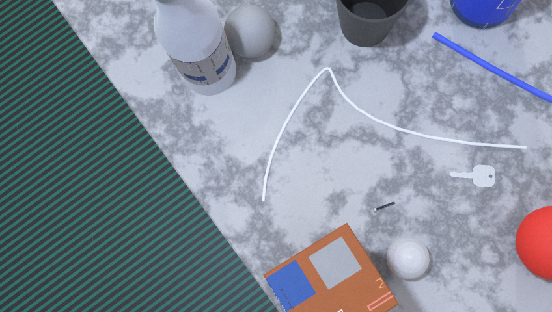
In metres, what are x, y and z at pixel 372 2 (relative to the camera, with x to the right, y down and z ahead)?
(0.108, -0.172, 0.712)

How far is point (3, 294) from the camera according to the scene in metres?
1.548

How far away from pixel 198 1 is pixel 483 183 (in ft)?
1.156

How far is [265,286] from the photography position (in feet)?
2.186

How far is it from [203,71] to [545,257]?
37.3 cm

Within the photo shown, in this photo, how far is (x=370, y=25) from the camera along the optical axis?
2.021 ft

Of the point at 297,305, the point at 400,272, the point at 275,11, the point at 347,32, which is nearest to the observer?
the point at 297,305

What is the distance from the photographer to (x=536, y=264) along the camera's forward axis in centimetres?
60.7

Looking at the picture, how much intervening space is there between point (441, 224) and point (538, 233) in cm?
9.9

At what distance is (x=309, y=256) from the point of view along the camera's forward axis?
18.16 inches

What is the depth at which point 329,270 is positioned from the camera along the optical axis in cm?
45.9

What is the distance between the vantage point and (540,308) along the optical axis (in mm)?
647

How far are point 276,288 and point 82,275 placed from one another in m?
1.202

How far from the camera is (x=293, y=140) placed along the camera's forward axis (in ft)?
2.273

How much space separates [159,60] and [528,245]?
0.435m

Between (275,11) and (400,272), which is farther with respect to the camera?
(275,11)

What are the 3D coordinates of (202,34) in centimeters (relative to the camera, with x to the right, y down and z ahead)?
(-6.5, -10.8, 55.8)

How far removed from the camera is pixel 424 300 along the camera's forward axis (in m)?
0.655

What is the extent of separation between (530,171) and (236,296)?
97.4cm

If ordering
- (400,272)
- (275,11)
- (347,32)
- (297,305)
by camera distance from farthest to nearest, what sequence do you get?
1. (275,11)
2. (347,32)
3. (400,272)
4. (297,305)

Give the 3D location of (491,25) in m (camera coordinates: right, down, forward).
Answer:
(0.235, -0.143, 0.689)

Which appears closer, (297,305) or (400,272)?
(297,305)

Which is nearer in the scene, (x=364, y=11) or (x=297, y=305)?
(x=297, y=305)
